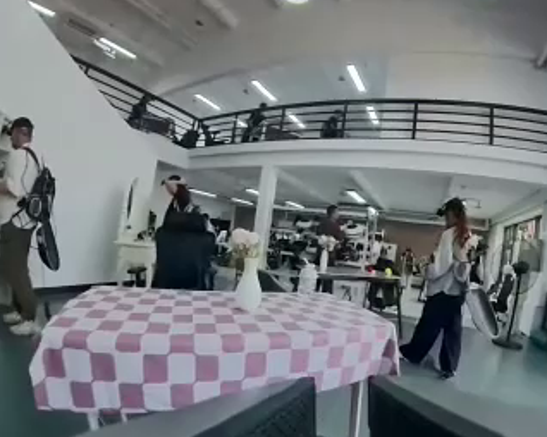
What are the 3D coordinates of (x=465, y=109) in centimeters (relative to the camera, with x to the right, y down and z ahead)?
(295.4, -190.8, 334.1)

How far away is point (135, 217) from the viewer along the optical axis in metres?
3.360

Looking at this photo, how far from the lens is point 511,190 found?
11.001 feet

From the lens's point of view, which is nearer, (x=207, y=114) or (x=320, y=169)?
(x=320, y=169)

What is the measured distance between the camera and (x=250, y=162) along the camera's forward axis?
5129 mm

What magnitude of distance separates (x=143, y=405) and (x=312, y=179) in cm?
512.0

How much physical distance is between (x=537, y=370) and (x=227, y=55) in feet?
24.964

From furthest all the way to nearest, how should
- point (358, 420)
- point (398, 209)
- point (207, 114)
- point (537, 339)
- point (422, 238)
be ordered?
point (207, 114), point (398, 209), point (422, 238), point (537, 339), point (358, 420)

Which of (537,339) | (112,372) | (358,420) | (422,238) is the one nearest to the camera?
(112,372)

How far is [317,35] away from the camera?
461.8cm

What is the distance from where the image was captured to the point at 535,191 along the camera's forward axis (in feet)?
10.022

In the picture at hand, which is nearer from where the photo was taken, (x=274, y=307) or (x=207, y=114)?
(x=274, y=307)

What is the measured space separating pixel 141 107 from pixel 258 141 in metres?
2.621

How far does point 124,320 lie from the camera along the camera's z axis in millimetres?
717

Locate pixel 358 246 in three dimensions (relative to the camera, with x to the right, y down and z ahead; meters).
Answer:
(1.353, 0.445, 3.980)

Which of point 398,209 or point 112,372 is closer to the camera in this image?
point 112,372

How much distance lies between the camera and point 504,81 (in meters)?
3.057

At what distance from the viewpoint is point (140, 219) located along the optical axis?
349.0cm

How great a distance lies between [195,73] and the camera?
20.133ft

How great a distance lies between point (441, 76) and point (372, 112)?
4.581ft

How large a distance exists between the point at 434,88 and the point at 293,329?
468.0 cm

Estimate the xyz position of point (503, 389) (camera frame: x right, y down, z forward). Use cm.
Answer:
(179.9, 138.0, 126.5)

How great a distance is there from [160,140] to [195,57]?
2422 millimetres
